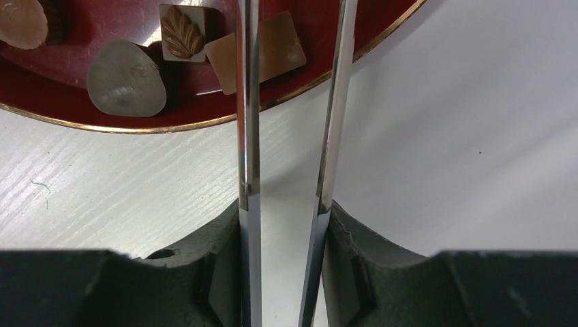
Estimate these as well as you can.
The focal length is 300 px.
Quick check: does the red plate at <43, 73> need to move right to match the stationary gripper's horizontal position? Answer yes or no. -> yes
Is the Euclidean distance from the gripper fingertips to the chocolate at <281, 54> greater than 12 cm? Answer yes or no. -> no
